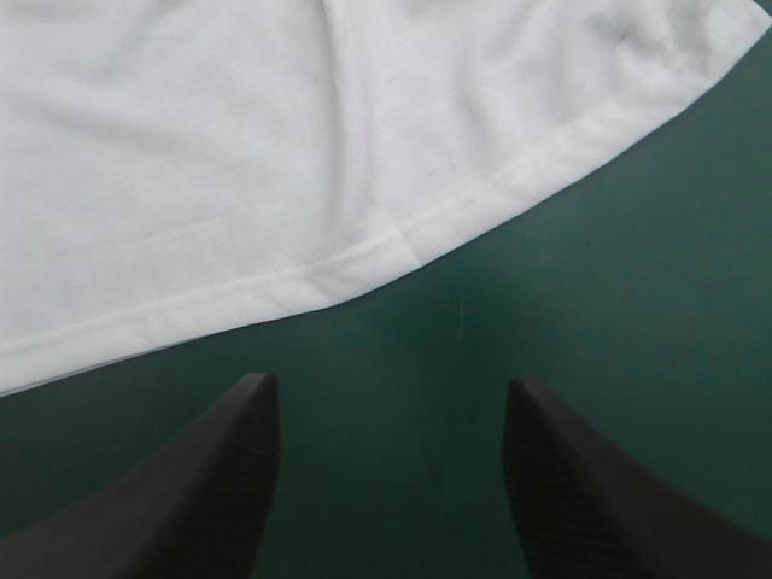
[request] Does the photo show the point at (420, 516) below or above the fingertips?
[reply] The point at (420, 516) appears below the fingertips in the photo.
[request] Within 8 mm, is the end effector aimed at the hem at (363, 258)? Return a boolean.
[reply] False
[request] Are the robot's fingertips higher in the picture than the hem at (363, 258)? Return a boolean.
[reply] False.
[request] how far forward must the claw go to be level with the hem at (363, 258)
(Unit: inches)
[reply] Close to 5.3 in.
